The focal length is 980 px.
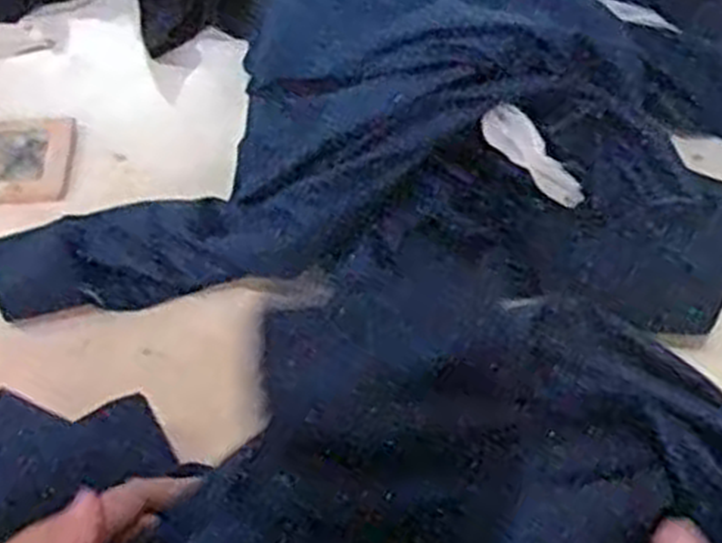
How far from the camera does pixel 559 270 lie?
0.570 metres

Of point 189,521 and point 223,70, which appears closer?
point 189,521

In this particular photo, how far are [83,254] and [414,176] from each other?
21.8 centimetres

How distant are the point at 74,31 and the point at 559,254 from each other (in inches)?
20.73

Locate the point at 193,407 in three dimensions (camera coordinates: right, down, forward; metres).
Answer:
(-0.097, 0.078, 0.557)

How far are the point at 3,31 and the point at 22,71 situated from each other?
0.071 metres

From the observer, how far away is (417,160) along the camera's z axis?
2.009 feet

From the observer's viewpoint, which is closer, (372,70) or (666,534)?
(666,534)

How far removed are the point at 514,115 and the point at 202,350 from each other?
0.780ft

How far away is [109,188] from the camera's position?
2.304ft

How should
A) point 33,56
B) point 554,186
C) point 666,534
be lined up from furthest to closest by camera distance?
point 33,56, point 554,186, point 666,534

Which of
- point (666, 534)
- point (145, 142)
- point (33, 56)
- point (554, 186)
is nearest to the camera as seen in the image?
point (666, 534)

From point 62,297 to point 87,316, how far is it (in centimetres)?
2.1

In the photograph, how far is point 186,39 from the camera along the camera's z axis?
84.1 cm

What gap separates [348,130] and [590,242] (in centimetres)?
16.2

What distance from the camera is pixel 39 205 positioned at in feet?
2.202

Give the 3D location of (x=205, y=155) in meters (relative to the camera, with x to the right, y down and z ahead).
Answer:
(-0.123, -0.092, 0.755)

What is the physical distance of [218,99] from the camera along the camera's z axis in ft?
2.646

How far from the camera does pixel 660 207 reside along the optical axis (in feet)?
1.925

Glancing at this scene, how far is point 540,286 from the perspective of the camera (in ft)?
1.860

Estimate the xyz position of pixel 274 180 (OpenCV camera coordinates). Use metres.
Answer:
(-0.057, -0.060, 0.629)

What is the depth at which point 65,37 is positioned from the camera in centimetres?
86.4
